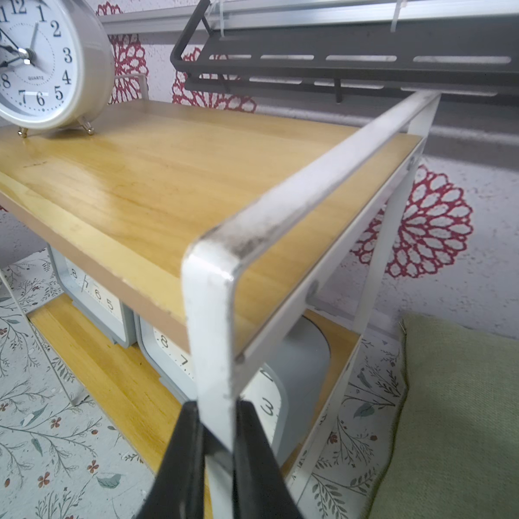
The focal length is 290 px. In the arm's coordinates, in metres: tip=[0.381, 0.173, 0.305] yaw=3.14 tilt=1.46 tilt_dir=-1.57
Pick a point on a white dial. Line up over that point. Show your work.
White dial: at (41, 71)
Spot straight below the gripper: (220, 419)
Offset right in the image ≈ -0.117 m
Offset up in the image ≈ 0.172 m
Image right, in the arm's axes = (cos(yaw), sin(yaw)) = (cos(3.14), sin(3.14)) = (-1.000, 0.002)
Image up, in the arm's axes = (-sin(yaw), cos(yaw)) = (-0.002, -1.000)
Move = offset right × image right + offset up × image up = -0.117 × (-1.000, 0.002) + 0.172 × (-0.002, -1.000) = (0.117, -0.172) m
New position = tip + move = (0.381, 0.173) + (0.117, -0.172) = (0.498, 0.001) m
Length of the move = √(0.117² + (-0.172)²) = 0.208 m
Lined up before moving (within 0.02 m)? 0.208 ≥ 0.02, so no
